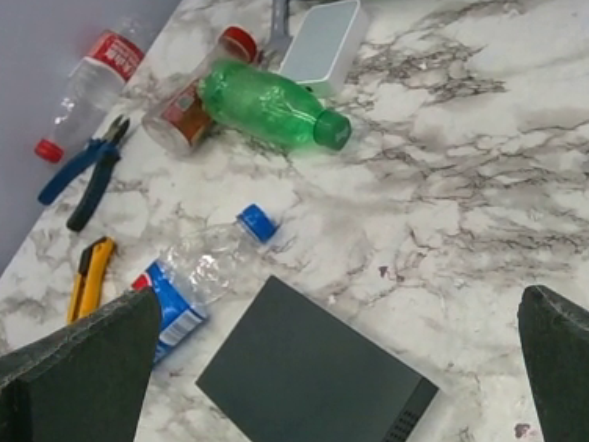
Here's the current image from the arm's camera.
The scene depth at point x=18, y=177 is 82cm.
From the camera's viewpoint, the farther of point x=447, y=307 and point x=46, y=323 is point x=46, y=323.
Point x=381, y=398 has a depth from the camera of 37cm.
Point x=397, y=10 sits 59cm from the camera.
The camera is separated from point x=455, y=307 by 40cm.
